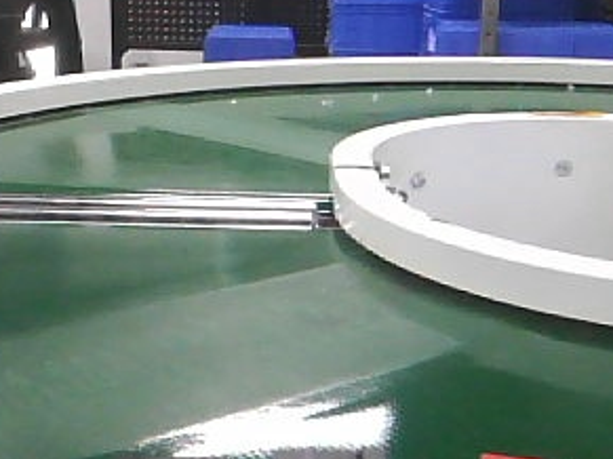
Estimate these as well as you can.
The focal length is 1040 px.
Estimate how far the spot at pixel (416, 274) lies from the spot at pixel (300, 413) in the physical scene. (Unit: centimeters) ~24.8cm
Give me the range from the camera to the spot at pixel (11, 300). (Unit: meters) 0.710m from the camera.
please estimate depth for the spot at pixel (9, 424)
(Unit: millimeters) 537mm from the camera.
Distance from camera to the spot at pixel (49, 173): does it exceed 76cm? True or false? True.
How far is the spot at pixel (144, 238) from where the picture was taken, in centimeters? The depth is 85.4cm.
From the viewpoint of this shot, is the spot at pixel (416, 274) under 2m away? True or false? True.
